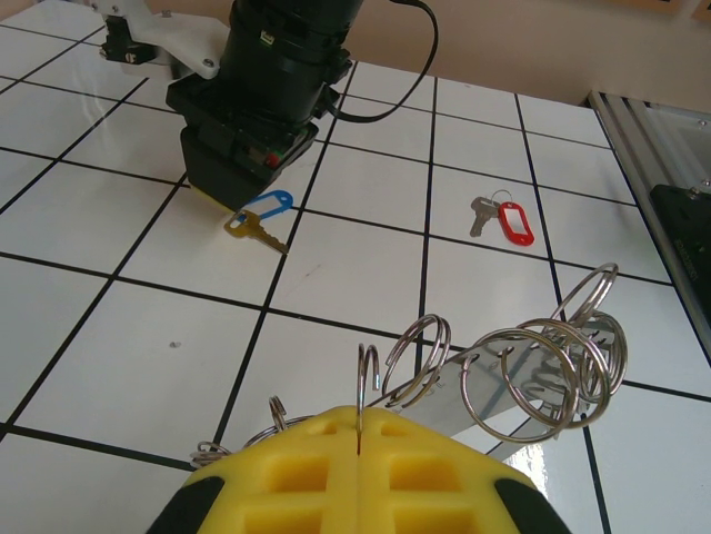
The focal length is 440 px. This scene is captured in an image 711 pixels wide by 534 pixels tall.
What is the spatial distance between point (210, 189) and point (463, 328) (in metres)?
0.19

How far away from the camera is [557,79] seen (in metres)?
0.57

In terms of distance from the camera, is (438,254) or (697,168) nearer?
(438,254)

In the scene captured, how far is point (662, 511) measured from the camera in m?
0.23

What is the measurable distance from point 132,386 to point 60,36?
1.514ft

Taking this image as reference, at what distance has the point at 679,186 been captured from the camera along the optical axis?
0.44 metres

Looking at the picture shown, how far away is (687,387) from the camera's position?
28.0cm

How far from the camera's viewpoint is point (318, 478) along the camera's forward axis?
0.07 meters

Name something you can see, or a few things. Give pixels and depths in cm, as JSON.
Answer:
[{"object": "blue-tagged key", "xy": [270, 205], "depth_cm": 34.4}]

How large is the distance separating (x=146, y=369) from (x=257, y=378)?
0.200 ft

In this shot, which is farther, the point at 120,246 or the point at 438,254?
the point at 438,254

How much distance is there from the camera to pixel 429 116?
1.559ft

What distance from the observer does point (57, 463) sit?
0.673 ft

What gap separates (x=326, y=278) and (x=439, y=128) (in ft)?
0.80

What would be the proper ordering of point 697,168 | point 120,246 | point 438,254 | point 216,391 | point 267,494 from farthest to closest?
1. point 697,168
2. point 438,254
3. point 120,246
4. point 216,391
5. point 267,494

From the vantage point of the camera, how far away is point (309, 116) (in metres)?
0.26

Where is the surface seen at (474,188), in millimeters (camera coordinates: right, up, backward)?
(109, 73, -395)

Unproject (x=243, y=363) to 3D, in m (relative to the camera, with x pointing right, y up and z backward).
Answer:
(-0.063, -0.054, -0.252)
